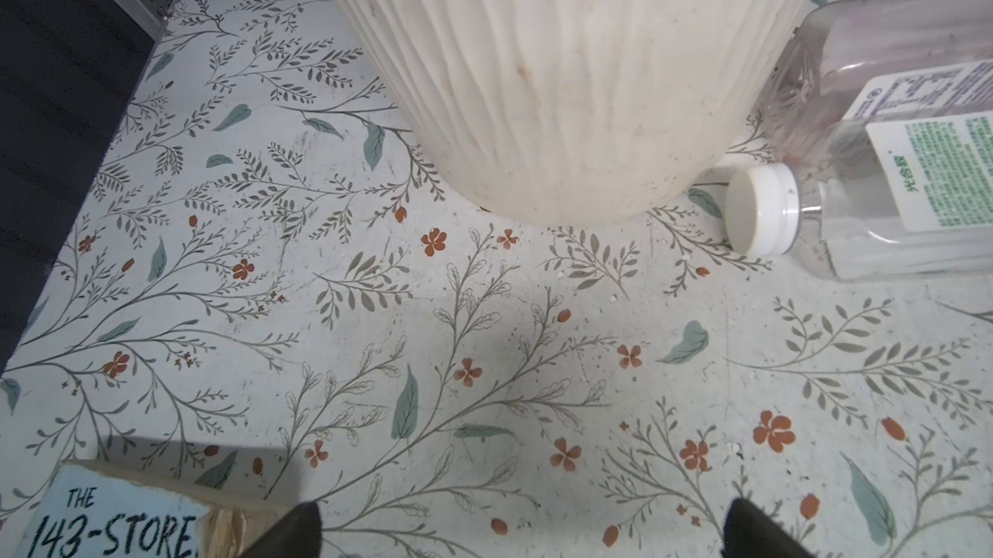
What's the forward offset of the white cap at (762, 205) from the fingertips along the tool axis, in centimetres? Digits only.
11.1
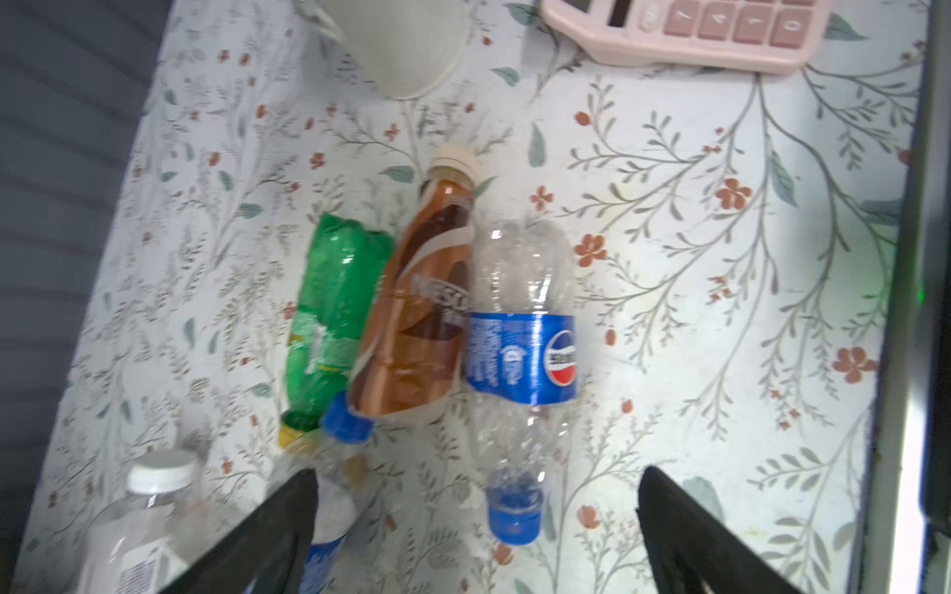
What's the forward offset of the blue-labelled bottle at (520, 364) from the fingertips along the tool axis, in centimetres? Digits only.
7.0
